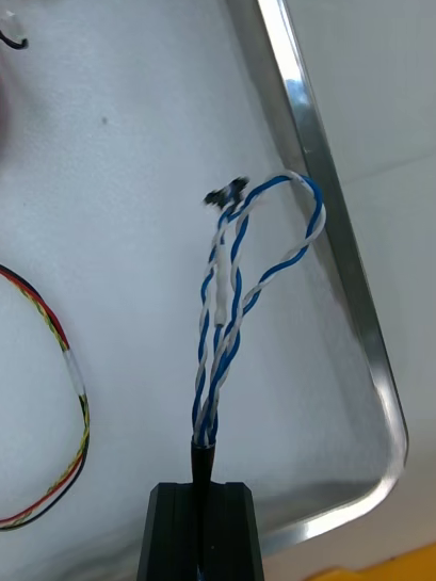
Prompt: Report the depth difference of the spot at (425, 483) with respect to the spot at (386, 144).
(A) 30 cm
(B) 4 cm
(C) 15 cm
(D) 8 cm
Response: B

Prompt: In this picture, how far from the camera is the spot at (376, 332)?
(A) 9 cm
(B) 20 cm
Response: B

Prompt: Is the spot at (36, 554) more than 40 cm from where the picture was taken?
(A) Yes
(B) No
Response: B

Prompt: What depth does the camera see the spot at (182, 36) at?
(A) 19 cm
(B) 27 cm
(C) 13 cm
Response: A

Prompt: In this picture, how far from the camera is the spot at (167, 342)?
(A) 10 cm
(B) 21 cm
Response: B

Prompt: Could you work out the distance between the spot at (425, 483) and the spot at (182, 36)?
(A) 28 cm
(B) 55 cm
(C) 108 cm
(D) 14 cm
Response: A

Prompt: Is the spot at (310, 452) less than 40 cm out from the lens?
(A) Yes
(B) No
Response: A

